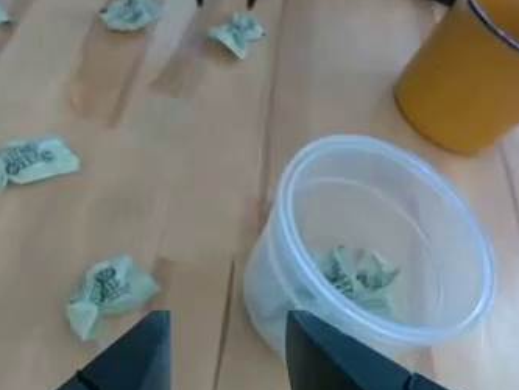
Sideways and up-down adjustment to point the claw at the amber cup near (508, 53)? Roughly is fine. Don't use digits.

One hundred ninety-seven millimetres right and sixty millimetres up.

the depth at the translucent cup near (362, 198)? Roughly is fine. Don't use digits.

Two hundred seventy-two millimetres.

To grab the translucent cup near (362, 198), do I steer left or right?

Right.

